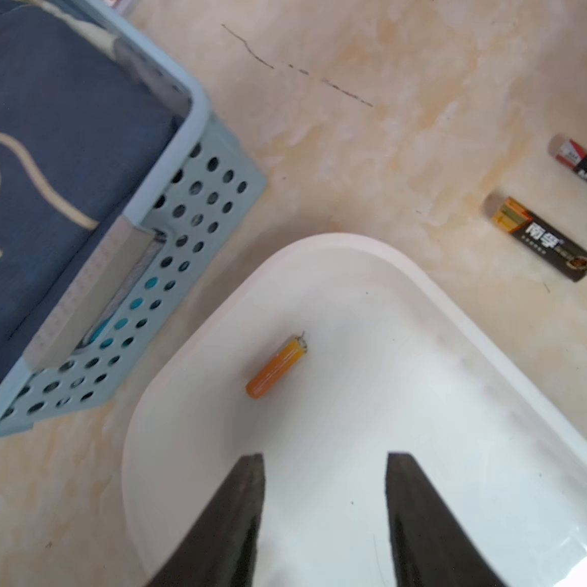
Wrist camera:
Quick one: lateral offset from the jaws to the blue basket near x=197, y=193?
Answer: Left 6.7cm
In the gripper's own coordinates, how far up or down is the blue basket from its approach axis?
Answer: Up 4.4cm
The blue basket: still ahead of the fingertips after they advance 27cm in the direction they face? (Y/N)
Answer: N
